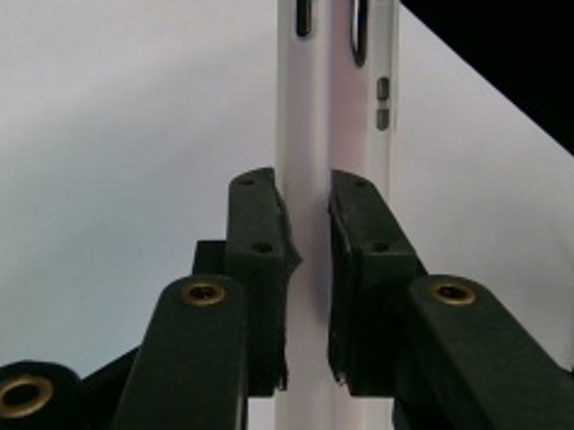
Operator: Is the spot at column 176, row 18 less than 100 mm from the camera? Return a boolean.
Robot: false
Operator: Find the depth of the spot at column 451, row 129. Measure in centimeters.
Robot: 44.9 cm
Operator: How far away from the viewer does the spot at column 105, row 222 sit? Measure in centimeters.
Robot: 24.4 cm
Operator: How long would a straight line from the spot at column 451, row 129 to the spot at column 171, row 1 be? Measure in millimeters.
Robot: 247 mm
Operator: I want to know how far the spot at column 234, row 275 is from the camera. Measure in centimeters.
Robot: 8.4 cm
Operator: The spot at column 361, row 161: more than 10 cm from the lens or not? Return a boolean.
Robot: true
